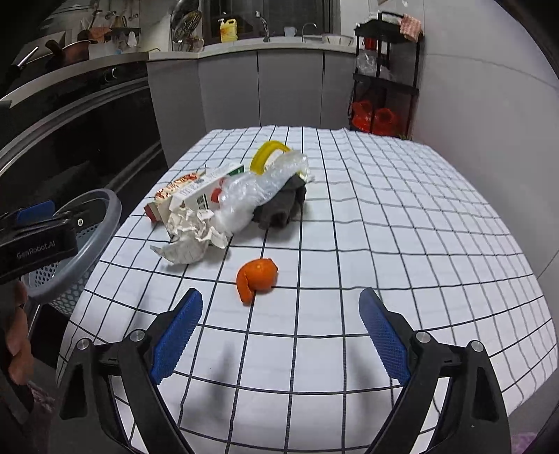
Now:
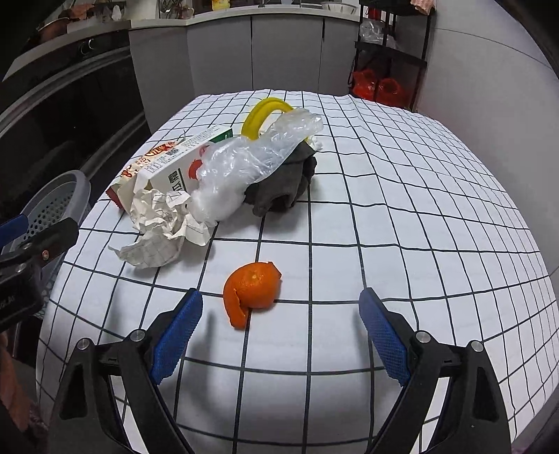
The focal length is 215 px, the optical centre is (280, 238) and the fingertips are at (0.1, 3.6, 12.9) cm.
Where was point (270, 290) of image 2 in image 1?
[269, 278]
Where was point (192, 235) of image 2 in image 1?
[215, 240]
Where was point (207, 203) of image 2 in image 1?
[226, 219]
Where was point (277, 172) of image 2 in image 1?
[275, 198]
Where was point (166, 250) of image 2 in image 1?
[195, 251]
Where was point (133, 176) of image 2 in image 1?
[168, 198]
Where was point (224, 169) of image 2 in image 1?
[239, 195]
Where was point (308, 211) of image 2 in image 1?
[300, 227]
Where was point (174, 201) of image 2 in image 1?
[203, 216]
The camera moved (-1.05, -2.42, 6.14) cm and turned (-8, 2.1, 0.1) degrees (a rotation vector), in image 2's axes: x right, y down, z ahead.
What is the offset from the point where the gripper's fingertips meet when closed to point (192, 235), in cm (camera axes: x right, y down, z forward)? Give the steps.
Same point in image 1: (215, 240)
Lens distortion: small
Corrected for the turn = (215, 240) rotated by (8, -2.1, -0.1) degrees = (206, 210)
Parallax in y = 210 - 235 = -25 px
Pixels from centre = 210 - 238 = -28 px
Depth = (focal length · move down - pixels from centre · move ahead) / parallax = (215 · (-2.42) - (-28) · 6.14) / (-25) = (-520.3 - (-171.92)) / (-25) = -348.38 / (-25) = 13.9 cm
Right of the camera ≈ -6.0 cm
Down from the camera ≈ -0.1 cm
From the fingertips = (right, down, depth) - fingertips = (-6.0, -0.1, 13.9) - (0.1, 3.6, 12.9) = (-6.1, -3.7, 1.0) cm
Would closing now pinch that exact spot? no
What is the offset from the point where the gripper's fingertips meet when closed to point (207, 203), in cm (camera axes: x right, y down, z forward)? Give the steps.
Same point in image 1: (226, 219)
Lens distortion: small
Corrected for the turn = (226, 219) rotated by (8, -2.1, -0.1) degrees = (216, 188)
Parallax in y = 188 - 203 = -15 px
Pixels from centre = 188 - 238 = -50 px
Depth = (focal length · move down - pixels from centre · move ahead) / parallax = (215 · (-2.42) - (-50) · 6.14) / (-15) = (-520.3 - (-307)) / (-15) = -213.3 / (-15) = 14.2 cm
Right of the camera ≈ -5.1 cm
Down from the camera ≈ -2.4 cm
From the fingertips = (right, down, depth) - fingertips = (-5.1, -2.4, 14.2) - (0.1, 3.6, 12.9) = (-5.2, -6.0, 1.3) cm
Would closing now pinch that exact spot? no
